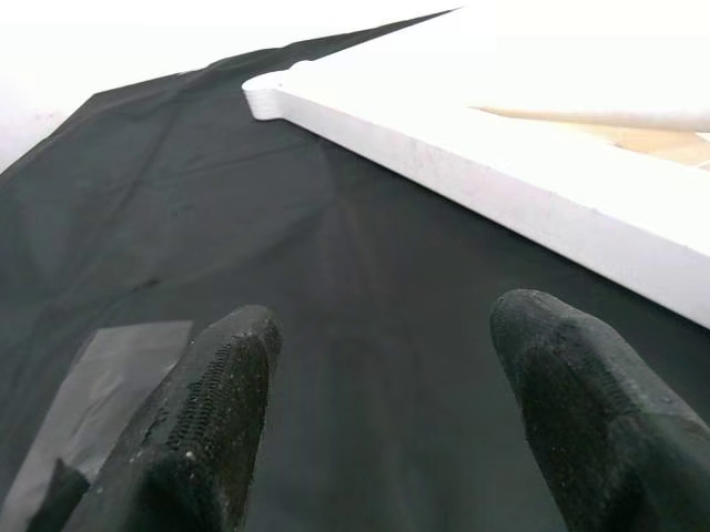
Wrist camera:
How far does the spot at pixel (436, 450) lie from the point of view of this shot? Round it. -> 16 cm.
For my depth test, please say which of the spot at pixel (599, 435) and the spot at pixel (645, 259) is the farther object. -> The spot at pixel (645, 259).
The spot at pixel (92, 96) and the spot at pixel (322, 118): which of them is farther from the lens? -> The spot at pixel (92, 96).
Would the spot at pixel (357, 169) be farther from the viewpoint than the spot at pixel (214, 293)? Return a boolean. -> True
